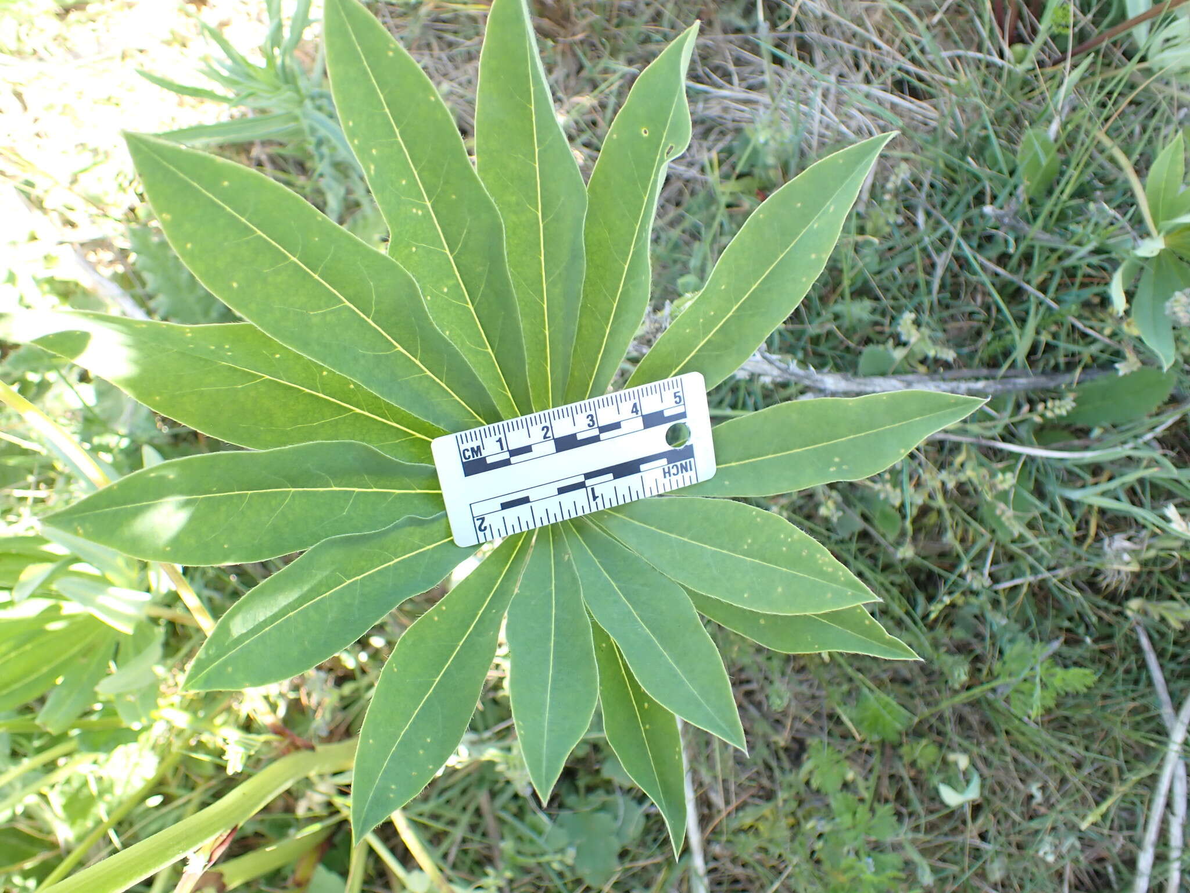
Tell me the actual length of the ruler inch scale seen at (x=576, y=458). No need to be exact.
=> Roughly 7 cm
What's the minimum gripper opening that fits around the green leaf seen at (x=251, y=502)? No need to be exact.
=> Roughly 2 cm
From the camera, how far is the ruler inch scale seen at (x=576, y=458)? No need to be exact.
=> Roughly 21 cm
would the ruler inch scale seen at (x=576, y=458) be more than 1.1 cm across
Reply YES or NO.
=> YES
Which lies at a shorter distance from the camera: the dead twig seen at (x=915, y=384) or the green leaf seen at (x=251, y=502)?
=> The green leaf
